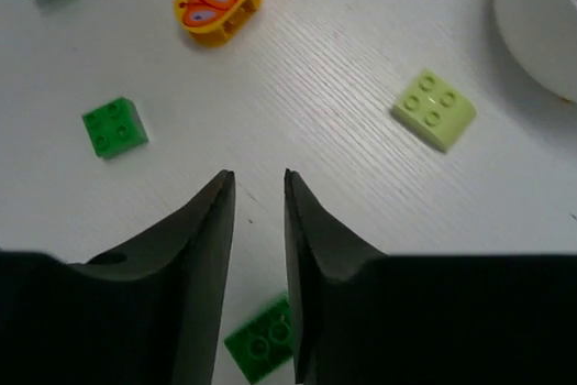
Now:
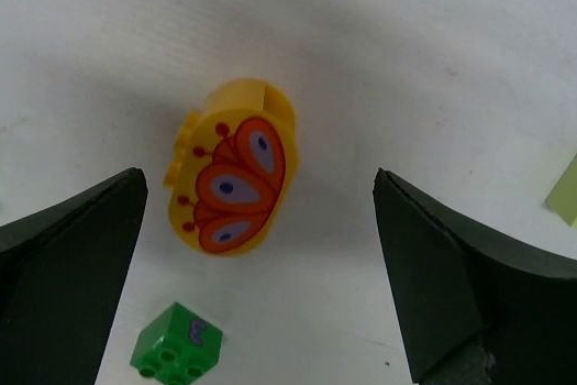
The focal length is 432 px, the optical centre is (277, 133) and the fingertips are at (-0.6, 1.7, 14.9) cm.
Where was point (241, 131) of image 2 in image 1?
out of view
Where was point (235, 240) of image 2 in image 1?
[201, 21]
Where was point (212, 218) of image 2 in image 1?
[197, 4]
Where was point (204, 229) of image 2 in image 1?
[190, 9]
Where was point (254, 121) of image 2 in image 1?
out of view
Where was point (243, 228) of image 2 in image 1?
[209, 15]
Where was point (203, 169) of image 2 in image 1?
out of view
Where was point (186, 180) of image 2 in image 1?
out of view
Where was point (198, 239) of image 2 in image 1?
[183, 14]
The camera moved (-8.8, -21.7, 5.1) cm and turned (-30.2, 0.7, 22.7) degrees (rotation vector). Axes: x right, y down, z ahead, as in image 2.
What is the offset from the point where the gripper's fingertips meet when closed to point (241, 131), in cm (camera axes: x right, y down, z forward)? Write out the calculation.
In image 1: out of view, so can't triangulate
Depth by eye ≈ 14.3 cm
Right of the camera = (x - centre x) * depth / focal length = (241 - 277) * 14.3 / 432 = -1.2 cm
Down from the camera = (y - centre y) * depth / focal length = (131 - 133) * 14.3 / 432 = -0.1 cm
Offset = (right, down, depth) - fingertips = (-1.2, -0.1, 14.3) - (-0.6, 1.7, 14.9) = (-0.6, -1.8, -0.6) cm
Would closing now pinch that exact spot? maybe
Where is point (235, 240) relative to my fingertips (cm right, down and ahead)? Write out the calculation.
In image 1: (201, 21)
Lens distortion: small
Without the rotation = (201, 21) rotated by (30.2, -0.7, -22.7) degrees = (65, -226)
Shift in y = -226 - 240 = -466 px
Pixels from centre = -226 - 133 = -359 px
Depth = (focal length * move down - pixels from centre * move ahead) / shift = (432 * (-21.7) - (-359) * 5.1) / (-466) = (-9374.4 - (-1830.9)) / (-466) = -7543.5 / (-466) = 16.2 cm
Right of the camera = (x - centre x) * depth / focal length = (235 - 277) * 16.2 / 432 = -1.6 cm
Down from the camera = (y - centre y) * depth / focal length = (240 - 133) * 16.2 / 432 = 4.0 cm
Offset = (right, down, depth) - fingertips = (-1.6, 4.0, 16.2) - (-0.6, 1.7, 14.9) = (-1.0, 2.3, 1.3) cm
Would closing now pinch that exact spot? no
